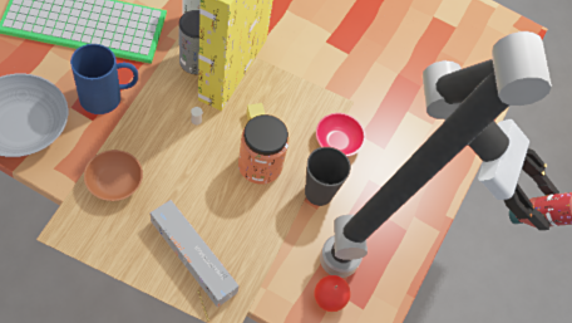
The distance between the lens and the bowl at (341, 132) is 1.41 metres.
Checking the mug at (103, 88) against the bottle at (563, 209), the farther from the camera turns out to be the mug.
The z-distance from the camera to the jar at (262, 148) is 1.24 metres.
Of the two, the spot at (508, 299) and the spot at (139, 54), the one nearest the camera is the spot at (139, 54).
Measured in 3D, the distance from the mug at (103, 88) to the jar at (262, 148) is 0.31 metres.
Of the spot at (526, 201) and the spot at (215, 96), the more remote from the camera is the spot at (215, 96).
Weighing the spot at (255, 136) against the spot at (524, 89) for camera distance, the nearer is the spot at (524, 89).
